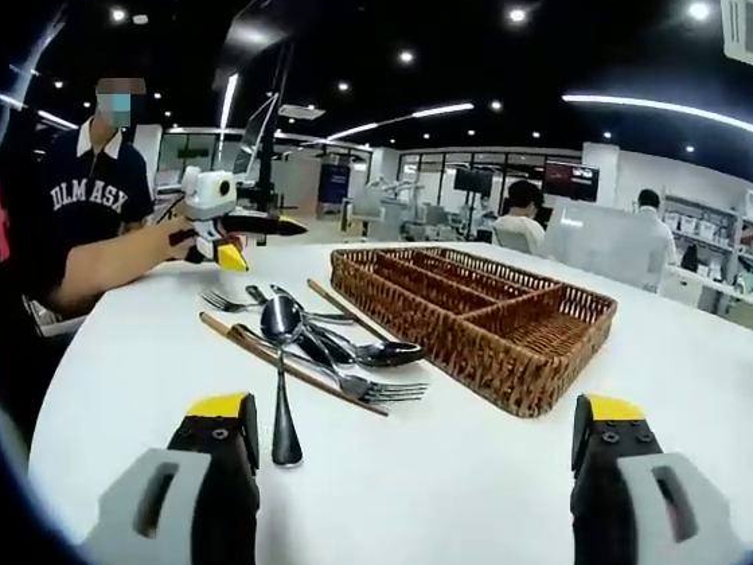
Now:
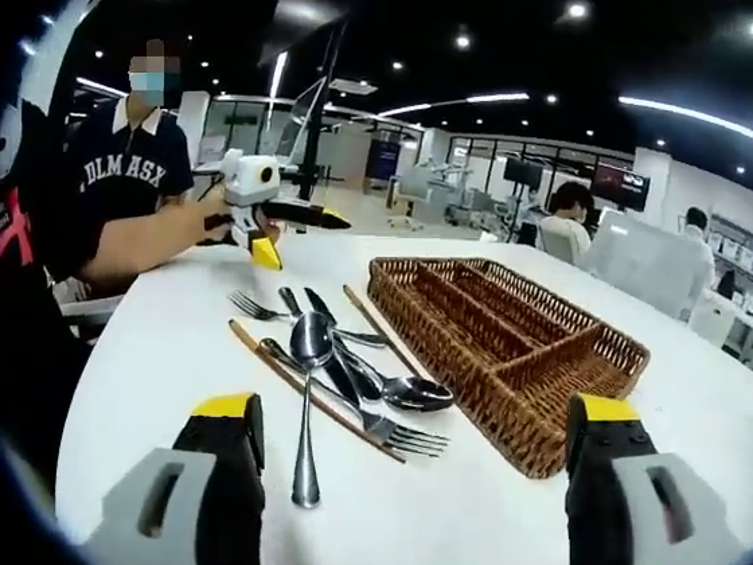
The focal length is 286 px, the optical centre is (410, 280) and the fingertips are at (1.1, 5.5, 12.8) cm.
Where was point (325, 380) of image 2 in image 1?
[297, 352]
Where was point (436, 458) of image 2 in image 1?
[417, 402]
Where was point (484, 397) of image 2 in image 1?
[457, 345]
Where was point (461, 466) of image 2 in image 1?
[444, 413]
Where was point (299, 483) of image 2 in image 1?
[279, 445]
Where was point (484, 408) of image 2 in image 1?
[459, 357]
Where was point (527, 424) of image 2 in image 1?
[504, 356]
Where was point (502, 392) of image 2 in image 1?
[472, 331]
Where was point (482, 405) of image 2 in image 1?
[456, 355]
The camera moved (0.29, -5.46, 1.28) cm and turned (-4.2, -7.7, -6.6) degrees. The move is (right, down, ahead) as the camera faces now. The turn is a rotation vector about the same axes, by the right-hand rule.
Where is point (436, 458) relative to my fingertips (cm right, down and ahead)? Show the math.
Same point in image 1: (417, 402)
Lens distortion: too large to triangulate
Depth ≈ 18.8 cm
Right of the camera ≈ 2.0 cm
Down from the camera ≈ 13.6 cm
Offset = (right, down, depth) − fingertips = (2.0, 13.6, 18.8) − (1.1, 5.5, 12.8) = (0.9, 8.1, 6.0) cm
Between the fingers? no
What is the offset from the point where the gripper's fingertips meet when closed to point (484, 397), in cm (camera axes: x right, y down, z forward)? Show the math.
Same point in image 1: (457, 345)
Lens distortion: too large to triangulate
Depth ≈ 21.7 cm
Right of the camera ≈ 6.2 cm
Down from the camera ≈ 9.7 cm
Offset = (right, down, depth) − fingertips = (6.2, 9.7, 21.7) − (1.1, 5.5, 12.8) = (5.1, 4.2, 8.9) cm
Between the fingers? no
